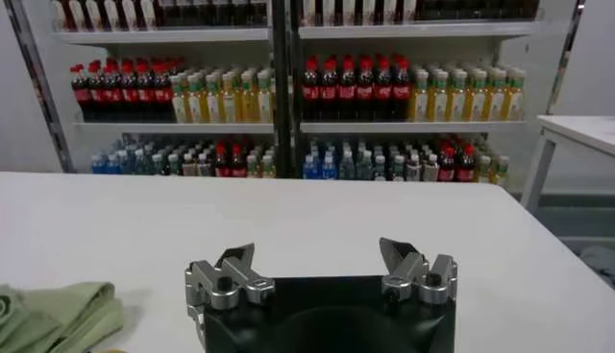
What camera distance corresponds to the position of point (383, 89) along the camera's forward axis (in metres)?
1.228

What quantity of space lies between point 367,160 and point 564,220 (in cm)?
144.5

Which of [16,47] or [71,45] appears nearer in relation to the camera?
[71,45]

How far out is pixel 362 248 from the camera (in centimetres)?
40.5

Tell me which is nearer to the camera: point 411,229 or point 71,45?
point 411,229

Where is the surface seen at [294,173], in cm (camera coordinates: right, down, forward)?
(-6.8, -2.0, 131.2)

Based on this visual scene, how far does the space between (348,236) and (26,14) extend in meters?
1.537

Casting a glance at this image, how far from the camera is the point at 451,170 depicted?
4.227 ft

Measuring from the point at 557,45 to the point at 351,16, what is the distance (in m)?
0.712

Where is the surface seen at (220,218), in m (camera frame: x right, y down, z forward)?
(-0.138, 0.062, 0.479)

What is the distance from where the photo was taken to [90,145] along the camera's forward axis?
1.476 m

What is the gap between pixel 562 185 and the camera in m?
1.913

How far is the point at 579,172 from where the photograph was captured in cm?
186.6

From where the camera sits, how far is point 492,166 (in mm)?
1272

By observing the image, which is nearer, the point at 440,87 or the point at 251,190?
the point at 251,190

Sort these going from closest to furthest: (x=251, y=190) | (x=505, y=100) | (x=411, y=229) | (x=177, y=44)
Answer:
(x=411, y=229), (x=251, y=190), (x=505, y=100), (x=177, y=44)

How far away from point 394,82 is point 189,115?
855mm

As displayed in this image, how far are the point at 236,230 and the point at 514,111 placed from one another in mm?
1215

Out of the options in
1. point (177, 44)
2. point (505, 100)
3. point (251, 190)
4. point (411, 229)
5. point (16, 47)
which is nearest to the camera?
point (411, 229)

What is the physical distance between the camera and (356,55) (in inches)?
56.56

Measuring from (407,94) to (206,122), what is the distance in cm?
83.9

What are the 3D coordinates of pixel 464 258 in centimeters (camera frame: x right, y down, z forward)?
(18.7, 9.8, 38.1)

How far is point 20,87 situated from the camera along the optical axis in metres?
1.923
